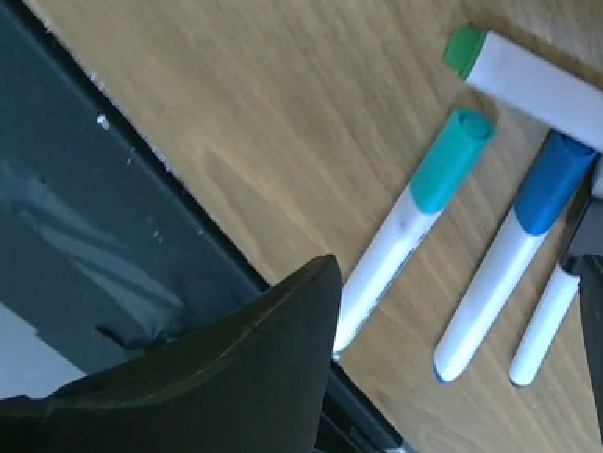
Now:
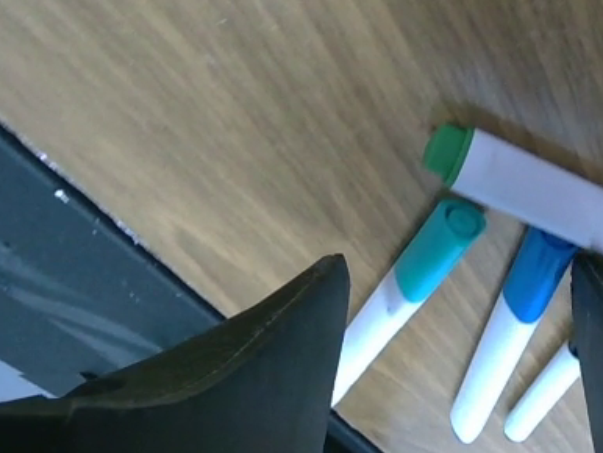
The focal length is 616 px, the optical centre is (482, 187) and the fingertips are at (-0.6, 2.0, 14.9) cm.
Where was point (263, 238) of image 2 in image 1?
[287, 160]
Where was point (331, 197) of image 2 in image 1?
[355, 111]
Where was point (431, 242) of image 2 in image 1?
[445, 152]
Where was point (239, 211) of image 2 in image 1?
[268, 131]
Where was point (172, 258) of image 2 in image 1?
[200, 187]
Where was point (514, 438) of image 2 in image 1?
[515, 382]
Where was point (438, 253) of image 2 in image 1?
[452, 159]
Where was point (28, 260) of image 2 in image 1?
[61, 195]
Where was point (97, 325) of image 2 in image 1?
[118, 270]
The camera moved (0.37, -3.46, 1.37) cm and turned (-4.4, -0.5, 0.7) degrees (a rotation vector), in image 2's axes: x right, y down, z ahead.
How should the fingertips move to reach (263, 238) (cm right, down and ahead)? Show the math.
Same point in image 1: (287, 160)
Lens distortion: small
Without the rotation = (287, 160) rotated by (4.4, 0.5, -0.7) degrees = (291, 115)
Disparity in y = 115 − 238 = -123 px
Pixels from centre = 115 − 187 = -72 px
Depth = (focal length × move down − pixels from centre × move ahead) ÷ disparity = (616 × (-3.46) − (-72) × 1.37) ÷ (-123) = (-2131.36 − (-98.64)) ÷ (-123) = -2032.72 ÷ (-123) = 16.5 cm
Right of the camera = (x − centre x) × depth ÷ focal length = (263 − 482) × 16.5 ÷ 616 = -5.9 cm
Down from the camera = (y − centre y) × depth ÷ focal length = (238 − 187) × 16.5 ÷ 616 = 1.4 cm
Offset = (right, down, depth) − fingertips = (-5.9, 1.4, 16.5) − (-0.6, 2.0, 14.9) = (-5.3, -0.6, 1.6) cm
Between the fingers? no
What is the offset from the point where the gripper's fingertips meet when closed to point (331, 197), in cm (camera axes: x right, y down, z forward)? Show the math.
Same point in image 1: (355, 111)
Lens distortion: small
Without the rotation = (355, 111) rotated by (4.4, 0.5, -0.7) degrees = (358, 64)
Disparity in y = 64 − 197 = -133 px
Pixels from centre = 64 − 187 = -123 px
Depth = (focal length × move down − pixels from centre × move ahead) ÷ disparity = (616 × (-3.46) − (-123) × 1.37) ÷ (-133) = (-2131.36 − (-168.51)) ÷ (-133) = -1962.85 ÷ (-133) = 14.8 cm
Right of the camera = (x − centre x) × depth ÷ focal length = (331 − 482) × 14.8 ÷ 616 = -3.6 cm
Down from the camera = (y − centre y) × depth ÷ focal length = (197 − 187) × 14.8 ÷ 616 = 0.2 cm
Offset = (right, down, depth) − fingertips = (-3.6, 0.2, 14.8) − (-0.6, 2.0, 14.9) = (-3.0, -1.8, -0.1) cm
Between the fingers? maybe
